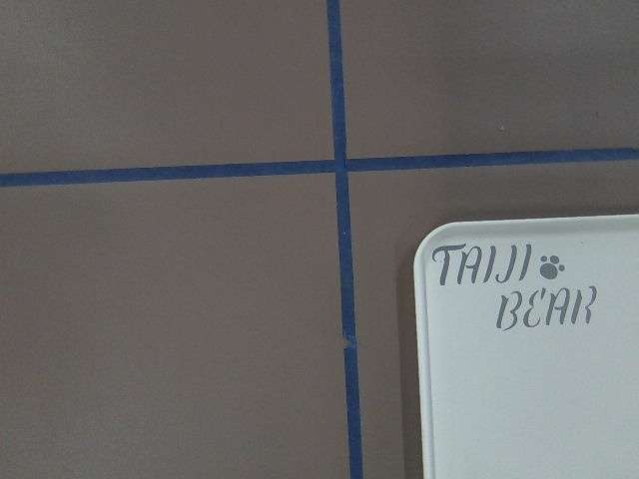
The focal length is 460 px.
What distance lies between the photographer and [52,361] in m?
0.35

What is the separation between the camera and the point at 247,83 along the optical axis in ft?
1.16

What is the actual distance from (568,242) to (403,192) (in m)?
0.14

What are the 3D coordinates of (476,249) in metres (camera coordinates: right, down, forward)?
(0.121, 0.006, 0.359)

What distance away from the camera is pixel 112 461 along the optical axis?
350 mm

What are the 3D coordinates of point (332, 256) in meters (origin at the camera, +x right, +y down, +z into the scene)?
(0.010, 0.011, 0.357)

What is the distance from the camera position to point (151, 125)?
1.153ft

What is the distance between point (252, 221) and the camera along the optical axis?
35.4 cm

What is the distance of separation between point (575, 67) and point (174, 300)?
36.1 cm

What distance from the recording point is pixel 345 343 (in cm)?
35.7

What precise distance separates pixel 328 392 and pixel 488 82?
0.27m

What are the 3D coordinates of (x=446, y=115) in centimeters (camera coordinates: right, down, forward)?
(9.8, -9.8, 36.0)

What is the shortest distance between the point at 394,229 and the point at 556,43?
0.19m

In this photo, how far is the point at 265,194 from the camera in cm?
35.5

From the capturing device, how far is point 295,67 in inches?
13.99

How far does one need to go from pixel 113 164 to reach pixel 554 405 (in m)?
0.39

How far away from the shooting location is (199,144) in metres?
0.35

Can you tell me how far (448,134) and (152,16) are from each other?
9.58 inches
